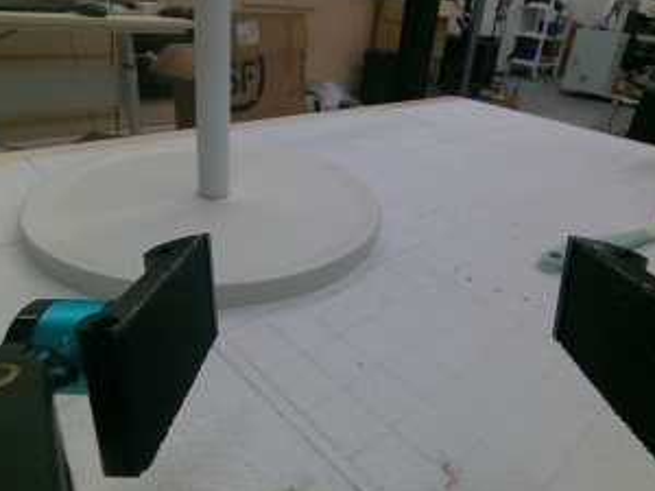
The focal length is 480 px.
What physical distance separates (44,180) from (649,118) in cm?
271.4

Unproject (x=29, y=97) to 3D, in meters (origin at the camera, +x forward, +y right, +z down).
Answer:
(1.689, -1.054, -0.526)

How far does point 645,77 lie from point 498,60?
1.07 m

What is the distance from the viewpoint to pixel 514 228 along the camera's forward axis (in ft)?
1.05

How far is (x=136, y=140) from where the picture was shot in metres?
0.43

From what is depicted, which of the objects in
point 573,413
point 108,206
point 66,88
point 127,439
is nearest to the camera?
point 127,439

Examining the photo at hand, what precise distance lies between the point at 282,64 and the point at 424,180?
5.794 feet

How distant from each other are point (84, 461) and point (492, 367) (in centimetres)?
15.2

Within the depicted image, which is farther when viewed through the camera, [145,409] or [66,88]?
[66,88]

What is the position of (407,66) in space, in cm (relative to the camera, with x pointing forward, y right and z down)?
(171.5, 29.2, -65.5)

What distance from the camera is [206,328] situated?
103 millimetres

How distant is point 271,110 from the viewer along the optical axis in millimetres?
2051

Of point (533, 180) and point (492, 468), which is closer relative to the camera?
point (492, 468)

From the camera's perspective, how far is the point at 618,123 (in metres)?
3.08

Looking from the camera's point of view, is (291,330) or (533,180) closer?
(291,330)

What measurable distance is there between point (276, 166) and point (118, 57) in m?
1.92

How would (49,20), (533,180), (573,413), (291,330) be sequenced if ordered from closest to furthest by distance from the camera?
(573,413) < (291,330) < (533,180) < (49,20)

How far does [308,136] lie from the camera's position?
470mm

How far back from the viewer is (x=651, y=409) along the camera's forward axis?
0.247 feet

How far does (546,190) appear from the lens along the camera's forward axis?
0.39 metres

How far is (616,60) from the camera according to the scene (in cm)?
351.6

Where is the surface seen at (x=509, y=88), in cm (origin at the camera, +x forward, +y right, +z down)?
(362.0, 141.8, -122.3)

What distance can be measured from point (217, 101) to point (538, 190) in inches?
10.51
